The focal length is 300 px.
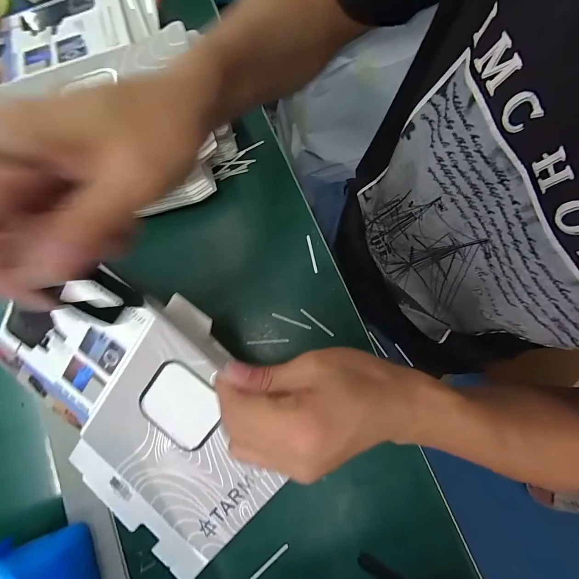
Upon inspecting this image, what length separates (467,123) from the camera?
195mm

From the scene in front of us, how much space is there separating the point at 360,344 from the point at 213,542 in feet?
0.729

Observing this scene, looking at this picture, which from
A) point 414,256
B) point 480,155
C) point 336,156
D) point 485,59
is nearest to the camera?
point 485,59

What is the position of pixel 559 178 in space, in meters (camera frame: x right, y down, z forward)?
(0.144, -0.059, 0.160)

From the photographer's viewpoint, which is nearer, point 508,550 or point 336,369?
point 336,369

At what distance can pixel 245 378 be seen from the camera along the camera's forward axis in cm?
18.3

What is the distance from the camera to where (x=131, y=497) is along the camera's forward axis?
27.9cm

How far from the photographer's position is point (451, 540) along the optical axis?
276mm

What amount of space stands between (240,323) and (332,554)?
0.234 m

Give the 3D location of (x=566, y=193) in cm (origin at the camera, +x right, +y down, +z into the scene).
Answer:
(14.7, -5.1, 16.0)

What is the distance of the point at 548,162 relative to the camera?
0.538 feet

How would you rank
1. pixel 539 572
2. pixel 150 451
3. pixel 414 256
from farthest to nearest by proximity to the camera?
pixel 539 572 > pixel 414 256 > pixel 150 451

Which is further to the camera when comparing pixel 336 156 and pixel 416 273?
pixel 336 156

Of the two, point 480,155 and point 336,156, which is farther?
point 336,156

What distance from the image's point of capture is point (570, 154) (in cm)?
15.3

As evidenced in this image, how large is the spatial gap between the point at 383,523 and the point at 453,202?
12.09 inches

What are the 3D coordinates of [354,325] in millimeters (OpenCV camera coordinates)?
(70, 39, 323)

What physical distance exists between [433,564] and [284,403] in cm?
24.7

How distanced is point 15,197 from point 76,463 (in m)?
0.286

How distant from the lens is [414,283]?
333 mm

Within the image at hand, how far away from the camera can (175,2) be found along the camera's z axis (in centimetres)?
41.7

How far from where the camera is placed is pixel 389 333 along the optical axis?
435 millimetres

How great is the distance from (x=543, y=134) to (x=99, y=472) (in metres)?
0.423
